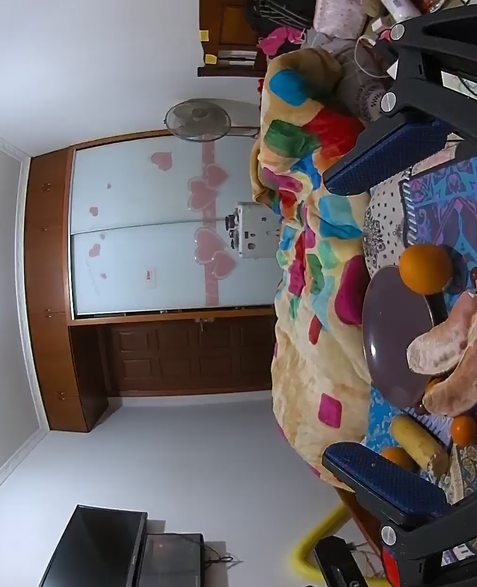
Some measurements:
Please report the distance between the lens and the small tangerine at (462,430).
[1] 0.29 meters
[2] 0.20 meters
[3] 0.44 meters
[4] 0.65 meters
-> [2]
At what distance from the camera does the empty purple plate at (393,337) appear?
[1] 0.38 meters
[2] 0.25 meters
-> [1]
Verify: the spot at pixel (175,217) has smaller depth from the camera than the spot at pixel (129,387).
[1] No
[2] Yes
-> [2]
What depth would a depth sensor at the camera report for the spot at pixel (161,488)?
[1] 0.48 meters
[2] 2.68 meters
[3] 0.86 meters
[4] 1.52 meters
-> [4]
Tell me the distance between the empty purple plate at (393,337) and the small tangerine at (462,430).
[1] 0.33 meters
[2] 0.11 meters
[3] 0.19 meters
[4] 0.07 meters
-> [3]
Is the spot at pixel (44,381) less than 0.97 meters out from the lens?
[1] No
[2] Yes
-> [1]
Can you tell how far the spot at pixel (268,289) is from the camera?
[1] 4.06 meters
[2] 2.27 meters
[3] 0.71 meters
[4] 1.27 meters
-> [2]
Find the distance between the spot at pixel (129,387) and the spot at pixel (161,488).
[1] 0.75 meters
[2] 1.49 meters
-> [2]
